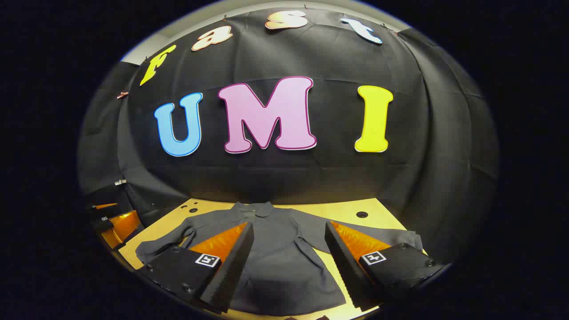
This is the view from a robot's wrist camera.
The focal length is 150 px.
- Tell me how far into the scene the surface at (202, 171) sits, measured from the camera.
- The depth is 0.635 m.
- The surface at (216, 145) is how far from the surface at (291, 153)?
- Looks like 0.330 m.
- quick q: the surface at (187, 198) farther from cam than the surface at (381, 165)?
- yes
